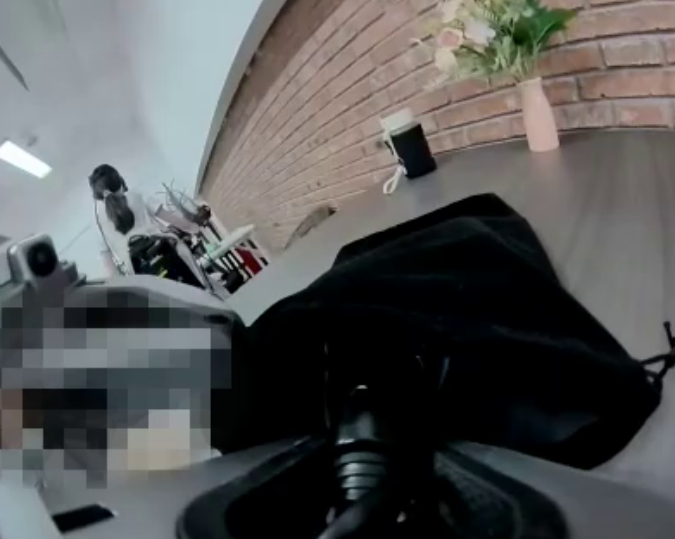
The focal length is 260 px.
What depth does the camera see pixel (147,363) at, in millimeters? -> roughly 77 millimeters
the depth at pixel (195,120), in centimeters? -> roughly 160.5 centimeters
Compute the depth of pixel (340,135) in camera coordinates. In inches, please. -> roughly 38.9 inches
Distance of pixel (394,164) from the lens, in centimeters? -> roughly 88.3 centimeters
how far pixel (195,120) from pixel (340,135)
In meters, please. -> roughly 1.262 meters
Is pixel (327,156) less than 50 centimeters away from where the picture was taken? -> no
